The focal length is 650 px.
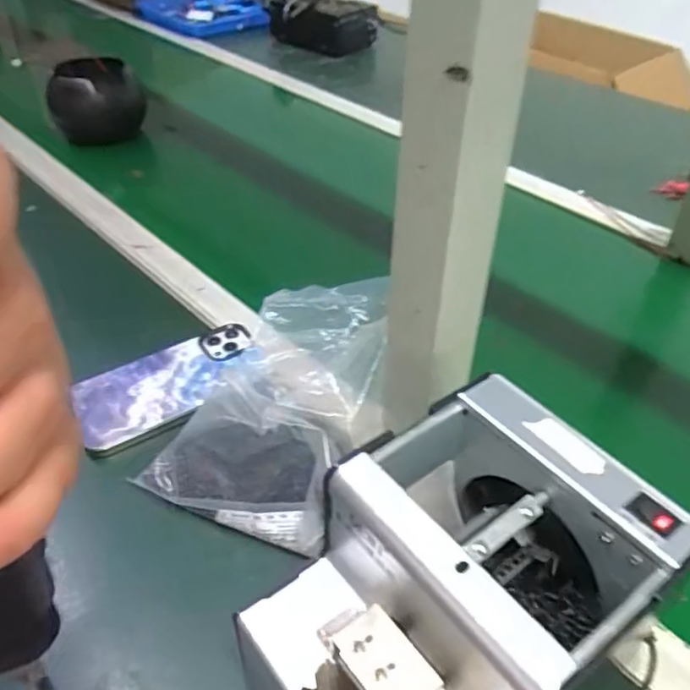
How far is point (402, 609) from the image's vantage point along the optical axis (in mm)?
310

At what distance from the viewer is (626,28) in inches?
87.54

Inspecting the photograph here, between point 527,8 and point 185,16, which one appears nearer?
point 527,8

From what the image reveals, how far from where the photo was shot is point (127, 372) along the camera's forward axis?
0.540 metres

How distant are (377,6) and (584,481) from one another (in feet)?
4.188

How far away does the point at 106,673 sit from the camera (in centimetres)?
39.0

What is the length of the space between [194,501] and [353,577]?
0.157 metres

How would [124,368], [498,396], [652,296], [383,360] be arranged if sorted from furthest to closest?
[652,296], [124,368], [383,360], [498,396]

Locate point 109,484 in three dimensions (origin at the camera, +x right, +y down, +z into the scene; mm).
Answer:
(-167, 100, 459)

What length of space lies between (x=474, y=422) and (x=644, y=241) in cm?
49.6

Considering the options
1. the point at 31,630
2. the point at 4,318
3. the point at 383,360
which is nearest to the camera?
the point at 4,318

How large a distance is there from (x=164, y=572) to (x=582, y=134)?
0.874 meters

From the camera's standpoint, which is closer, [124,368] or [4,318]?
[4,318]

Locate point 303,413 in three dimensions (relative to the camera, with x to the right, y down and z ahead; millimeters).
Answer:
(-27, 45, 420)

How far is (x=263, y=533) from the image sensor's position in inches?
16.68

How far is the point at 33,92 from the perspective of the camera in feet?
3.023

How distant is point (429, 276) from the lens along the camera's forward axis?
359mm

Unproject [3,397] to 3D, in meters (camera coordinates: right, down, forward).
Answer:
(-0.072, 0.011, 0.135)

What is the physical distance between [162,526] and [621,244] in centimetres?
57.3

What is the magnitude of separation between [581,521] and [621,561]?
0.081 feet

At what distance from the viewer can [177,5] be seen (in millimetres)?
1534

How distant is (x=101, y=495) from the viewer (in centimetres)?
45.8

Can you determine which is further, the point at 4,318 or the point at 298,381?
the point at 298,381
